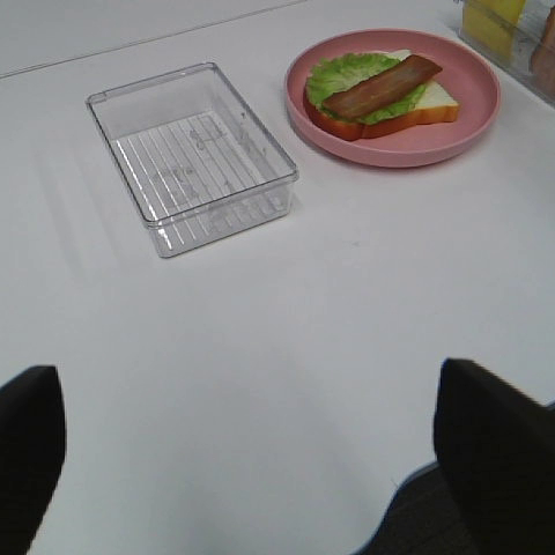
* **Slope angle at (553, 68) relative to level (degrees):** 77°
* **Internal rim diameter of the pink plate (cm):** 19.9 centimetres
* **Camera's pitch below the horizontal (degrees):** 52°
